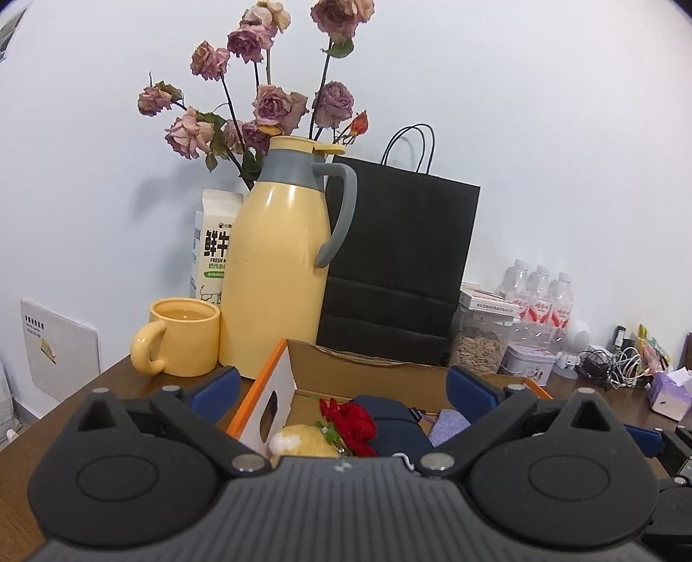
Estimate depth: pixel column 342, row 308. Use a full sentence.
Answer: Relative to the camera, pixel column 342, row 308 sits at a depth of 532 millimetres.
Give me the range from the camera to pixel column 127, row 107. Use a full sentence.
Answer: From where the picture was taken, pixel column 127, row 107 is about 568 millimetres away.
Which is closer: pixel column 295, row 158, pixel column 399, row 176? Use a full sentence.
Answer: In this photo, of pixel column 295, row 158 and pixel column 399, row 176, the one closer to the camera is pixel column 295, row 158.
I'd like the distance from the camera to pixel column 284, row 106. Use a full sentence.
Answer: In camera coordinates, pixel column 284, row 106 has a depth of 376 millimetres.
